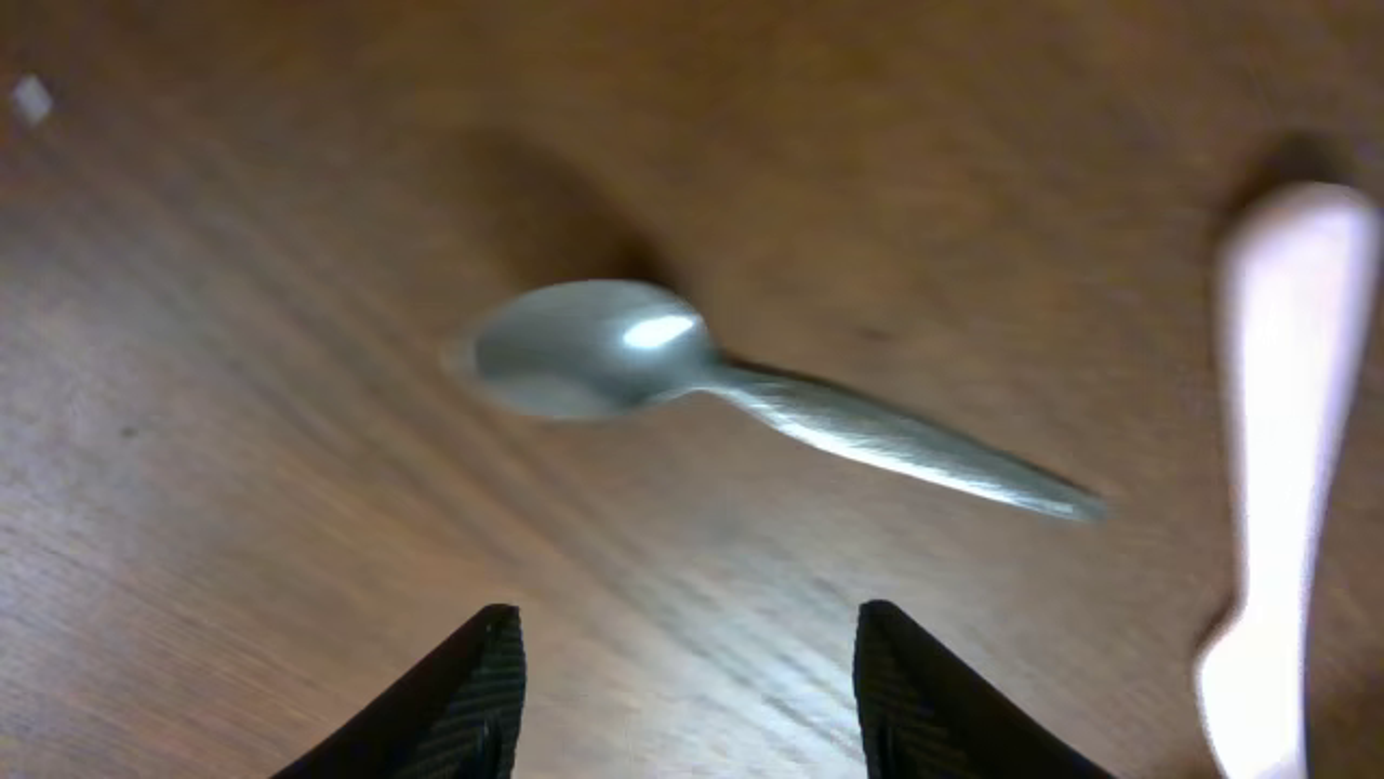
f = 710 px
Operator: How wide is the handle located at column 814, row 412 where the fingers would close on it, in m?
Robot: 0.011
